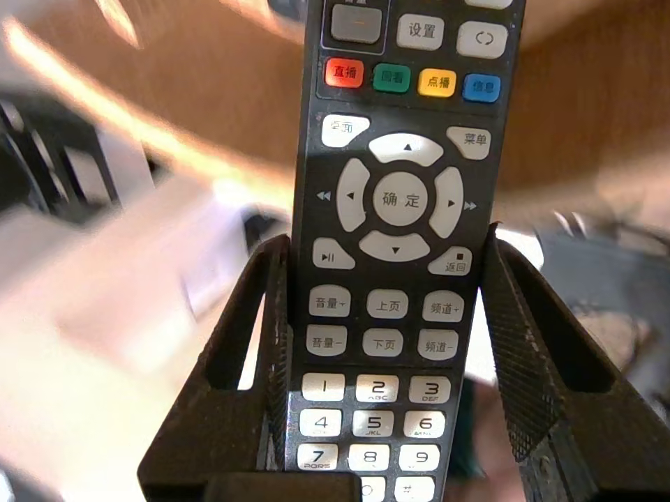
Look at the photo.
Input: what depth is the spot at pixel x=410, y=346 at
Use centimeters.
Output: It's roughly 11.0cm from the lens.
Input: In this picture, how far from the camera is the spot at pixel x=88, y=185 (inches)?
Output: The spot at pixel x=88, y=185 sits about 18.9in away.
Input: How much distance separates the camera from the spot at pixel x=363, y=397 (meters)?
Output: 0.111m, roughly.
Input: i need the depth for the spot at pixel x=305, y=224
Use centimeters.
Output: The spot at pixel x=305, y=224 sits about 10.7cm away.
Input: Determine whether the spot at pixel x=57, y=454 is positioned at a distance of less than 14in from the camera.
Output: Yes
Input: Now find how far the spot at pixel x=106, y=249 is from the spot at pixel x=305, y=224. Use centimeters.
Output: About 21.4cm, straight-line.
